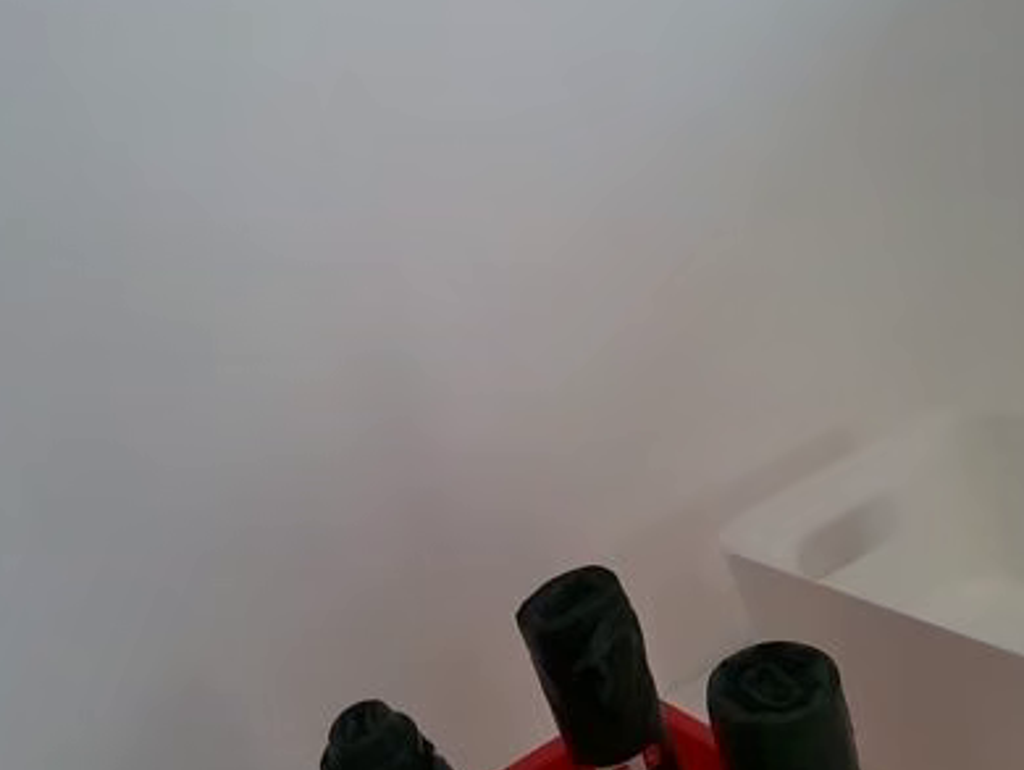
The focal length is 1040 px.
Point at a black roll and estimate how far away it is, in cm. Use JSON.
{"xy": [578, 624], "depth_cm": 39.1}
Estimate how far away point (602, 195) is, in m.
0.553
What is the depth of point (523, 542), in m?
0.565
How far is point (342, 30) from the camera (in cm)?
47.4
